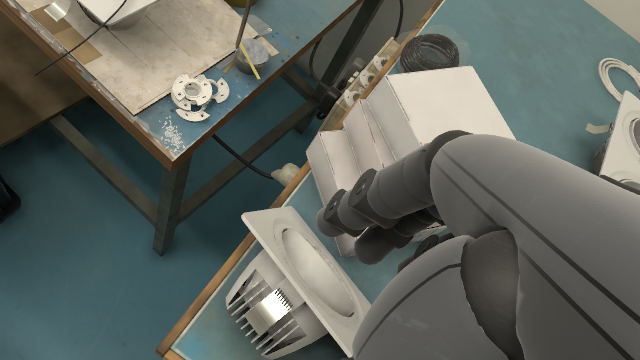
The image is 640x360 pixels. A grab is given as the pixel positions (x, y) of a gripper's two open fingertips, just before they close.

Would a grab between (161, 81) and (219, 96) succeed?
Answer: Yes

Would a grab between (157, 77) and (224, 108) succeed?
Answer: Yes

